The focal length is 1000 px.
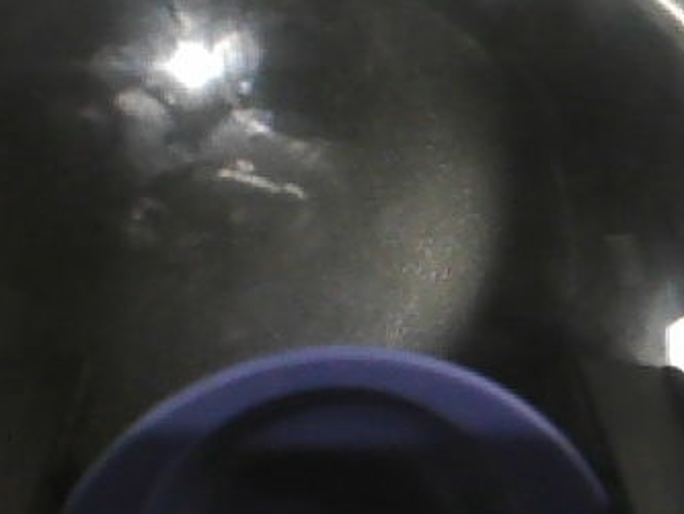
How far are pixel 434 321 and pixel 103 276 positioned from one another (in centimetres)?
7.3

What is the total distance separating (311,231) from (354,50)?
4.0cm

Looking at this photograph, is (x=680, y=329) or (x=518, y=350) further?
(x=518, y=350)

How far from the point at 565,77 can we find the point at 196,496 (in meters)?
0.128

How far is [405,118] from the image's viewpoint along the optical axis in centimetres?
22.0

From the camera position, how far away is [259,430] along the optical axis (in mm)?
100

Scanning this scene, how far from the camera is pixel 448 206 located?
0.741 ft

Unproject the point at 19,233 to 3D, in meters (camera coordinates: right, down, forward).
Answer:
(-0.065, -0.005, 0.203)

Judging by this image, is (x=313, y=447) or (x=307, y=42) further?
(x=307, y=42)

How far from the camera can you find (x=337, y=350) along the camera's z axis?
97 millimetres

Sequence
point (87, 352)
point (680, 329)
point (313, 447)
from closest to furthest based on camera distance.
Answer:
point (313, 447)
point (680, 329)
point (87, 352)

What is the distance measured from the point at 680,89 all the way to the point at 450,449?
0.103m

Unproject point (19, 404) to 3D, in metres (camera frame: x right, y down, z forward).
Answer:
(-0.031, 0.014, 0.098)

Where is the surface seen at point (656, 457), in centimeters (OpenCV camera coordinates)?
(2.9, 1.9, 9.6)

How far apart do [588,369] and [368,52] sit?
0.118m

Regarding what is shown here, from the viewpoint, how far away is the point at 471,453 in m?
0.099

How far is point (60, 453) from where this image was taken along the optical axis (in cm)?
9.6

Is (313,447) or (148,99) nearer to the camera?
(313,447)

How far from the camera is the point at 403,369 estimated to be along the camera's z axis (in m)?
0.097

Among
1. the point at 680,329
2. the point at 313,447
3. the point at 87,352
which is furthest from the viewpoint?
the point at 87,352

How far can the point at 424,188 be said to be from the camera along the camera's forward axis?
0.224 m

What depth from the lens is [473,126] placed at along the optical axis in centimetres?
22.0

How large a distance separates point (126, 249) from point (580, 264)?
9.5cm
